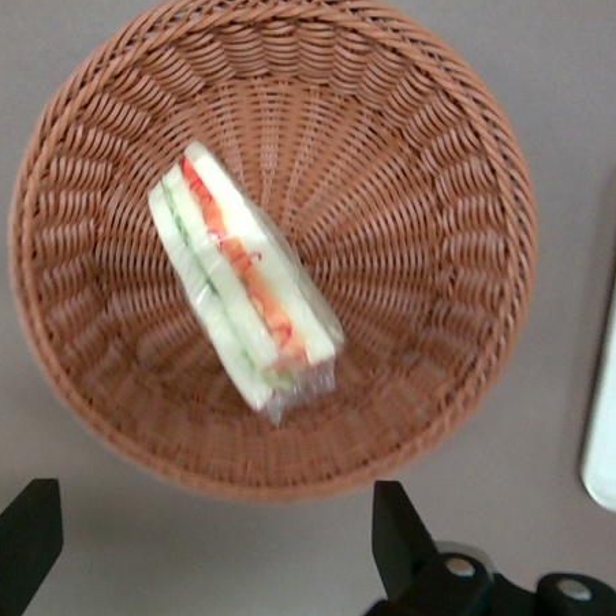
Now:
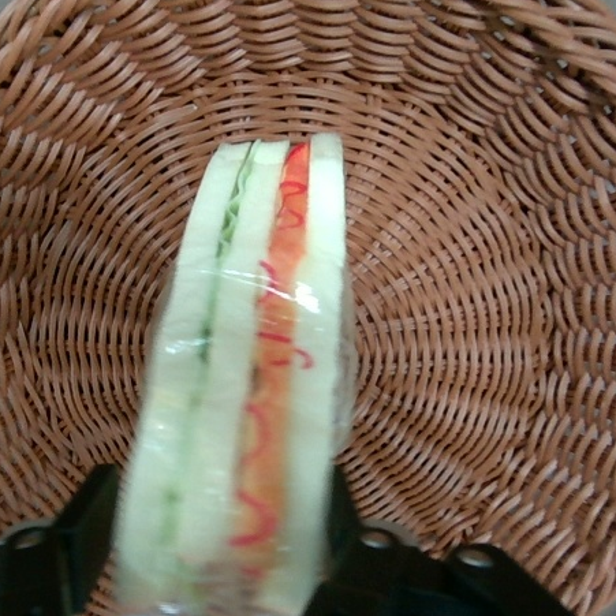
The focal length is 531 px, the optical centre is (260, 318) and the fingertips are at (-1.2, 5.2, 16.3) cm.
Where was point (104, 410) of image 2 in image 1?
[183, 348]
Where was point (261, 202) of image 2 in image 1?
[187, 204]
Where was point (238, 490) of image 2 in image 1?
[269, 329]
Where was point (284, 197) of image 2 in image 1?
[195, 192]
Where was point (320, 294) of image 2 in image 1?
[242, 223]
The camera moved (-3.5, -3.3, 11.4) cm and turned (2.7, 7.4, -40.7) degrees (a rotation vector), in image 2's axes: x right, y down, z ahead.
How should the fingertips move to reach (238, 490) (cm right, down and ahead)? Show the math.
Match in image 1: (269, 329)
Lens distortion: small
Corrected for the turn = (269, 329) rotated by (-2.7, -7.4, 40.7) degrees = (188, 332)
Shift in y = 332 - 490 = -158 px
Pixels from centre = 332 - 318 = 14 px
Depth = (focal length · move down - pixels from centre · move ahead) / shift = (531 · (-3.3) - 14 · 11.4) / (-158) = (-1752.3 - 159.6) / (-158) = -1911.9 / (-158) = 12.1 cm
Right of the camera = (x - centre x) · depth / focal length = (238 - 260) · 12.1 / 531 = -0.5 cm
Down from the camera = (y - centre y) · depth / focal length = (490 - 318) · 12.1 / 531 = 3.9 cm
Offset = (right, down, depth) - fingertips = (-0.5, 3.9, 12.1) - (-1.2, 5.2, 16.3) = (0.7, -1.3, -4.2) cm
Between the fingers? no
